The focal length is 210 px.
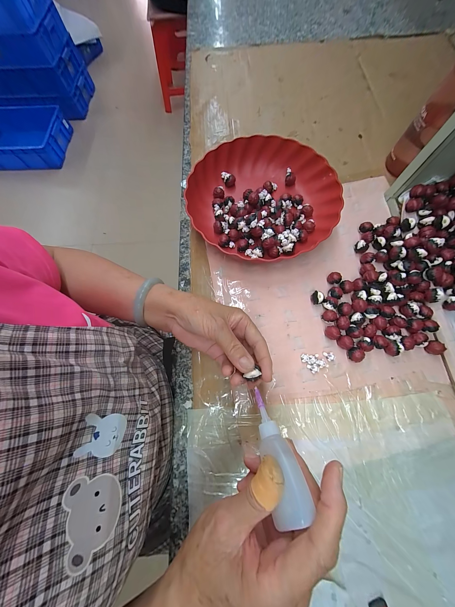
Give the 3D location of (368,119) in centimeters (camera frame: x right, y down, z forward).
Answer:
(30.7, -40.2, 44.7)

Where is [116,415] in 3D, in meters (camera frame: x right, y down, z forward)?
(-0.099, 0.100, 0.183)

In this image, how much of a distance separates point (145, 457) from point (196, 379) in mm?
111

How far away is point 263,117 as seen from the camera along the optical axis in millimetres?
467

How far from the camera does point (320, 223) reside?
0.347m

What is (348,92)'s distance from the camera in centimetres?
48.0

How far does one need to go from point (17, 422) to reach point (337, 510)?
20.4 centimetres

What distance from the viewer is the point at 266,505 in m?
0.135

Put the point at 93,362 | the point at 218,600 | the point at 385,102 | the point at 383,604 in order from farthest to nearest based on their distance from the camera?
the point at 385,102, the point at 383,604, the point at 93,362, the point at 218,600

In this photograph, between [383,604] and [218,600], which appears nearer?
[218,600]

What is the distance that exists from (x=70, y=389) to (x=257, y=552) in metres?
0.172

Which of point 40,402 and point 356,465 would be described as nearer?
point 40,402

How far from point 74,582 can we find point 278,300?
32.0cm

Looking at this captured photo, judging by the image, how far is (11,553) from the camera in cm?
12.1

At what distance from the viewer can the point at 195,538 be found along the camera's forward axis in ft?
0.489

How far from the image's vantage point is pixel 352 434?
0.871ft

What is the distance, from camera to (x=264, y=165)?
0.393m

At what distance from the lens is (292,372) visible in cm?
29.0

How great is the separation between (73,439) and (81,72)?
110.16 inches

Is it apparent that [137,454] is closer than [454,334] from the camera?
Yes

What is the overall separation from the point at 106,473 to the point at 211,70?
2.636ft

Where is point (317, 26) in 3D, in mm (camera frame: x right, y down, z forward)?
(262, -807, 598)

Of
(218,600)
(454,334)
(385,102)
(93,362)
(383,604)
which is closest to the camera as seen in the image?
(218,600)
